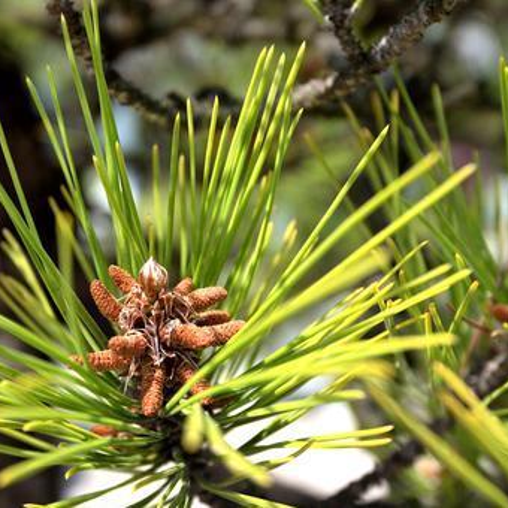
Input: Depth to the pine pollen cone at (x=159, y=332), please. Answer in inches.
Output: 9.3 inches
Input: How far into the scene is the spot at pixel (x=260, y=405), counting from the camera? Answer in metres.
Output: 0.238 metres
